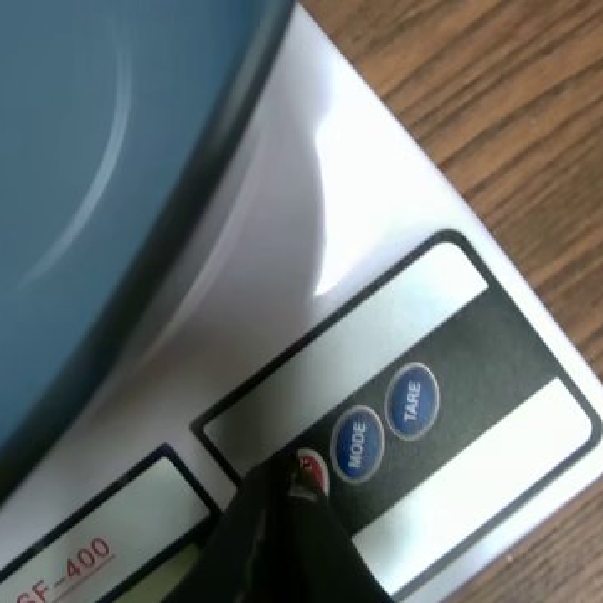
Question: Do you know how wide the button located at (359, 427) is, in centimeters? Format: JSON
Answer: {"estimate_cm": 1.0}

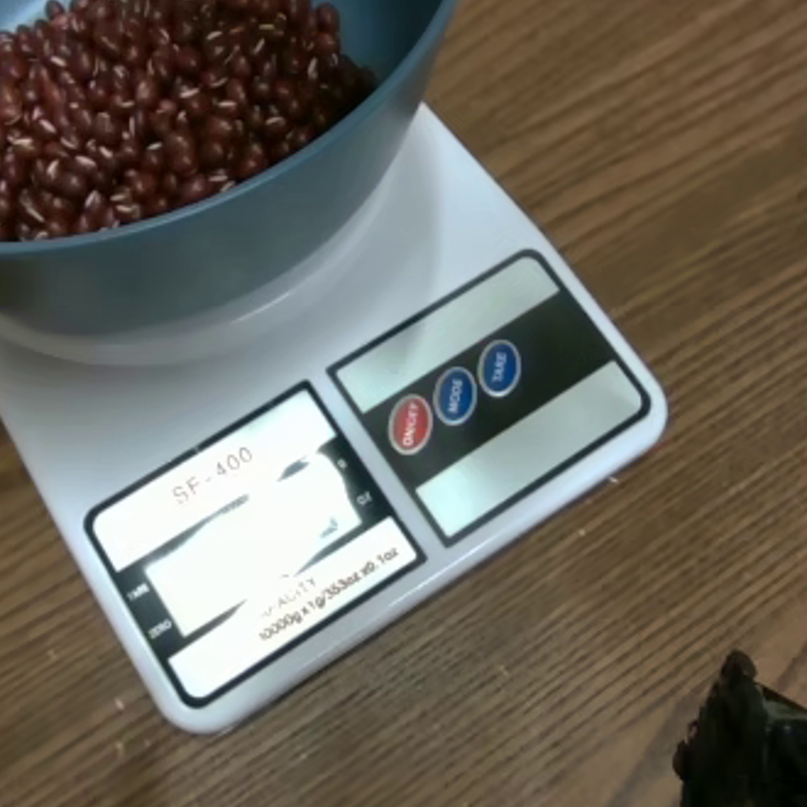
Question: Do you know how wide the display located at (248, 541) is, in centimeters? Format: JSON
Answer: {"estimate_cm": 6.8}

